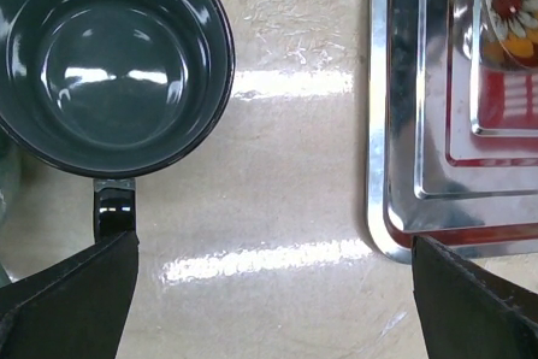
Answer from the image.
1. Which half of the photo, right or left, would you crop off to get rid of the dark mug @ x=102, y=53?
Left
2. Could a small rightward step, from the camera's view, help line the gripper up with the dark mug?
No
3. Swinging the camera left or right: which one points it more at the tray @ x=492, y=163?
Right
